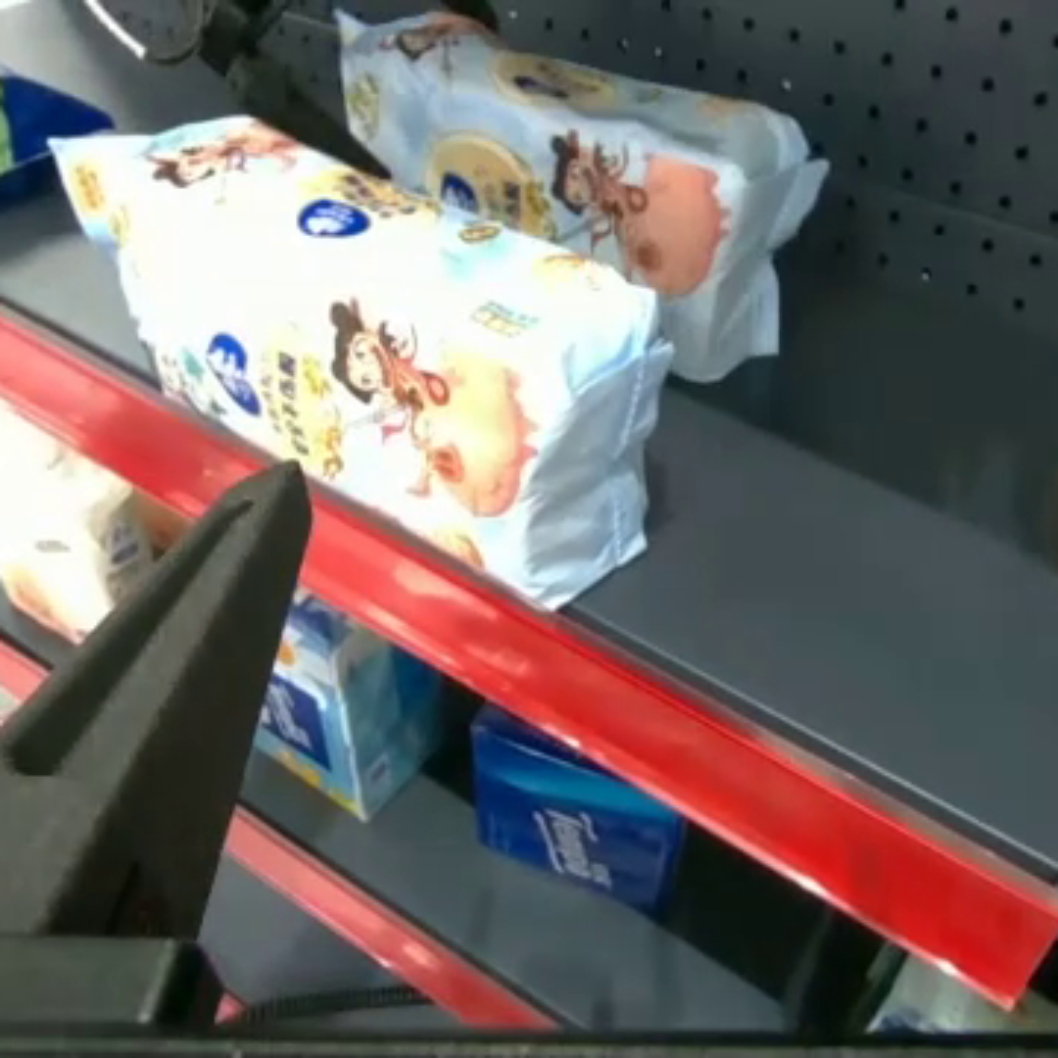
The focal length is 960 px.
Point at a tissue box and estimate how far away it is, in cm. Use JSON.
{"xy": [565, 818], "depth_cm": 64.1}
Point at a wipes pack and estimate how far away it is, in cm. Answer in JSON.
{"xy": [650, 174], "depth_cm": 38.4}
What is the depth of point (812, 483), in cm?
40.0
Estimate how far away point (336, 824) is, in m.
0.727
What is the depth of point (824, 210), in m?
0.519
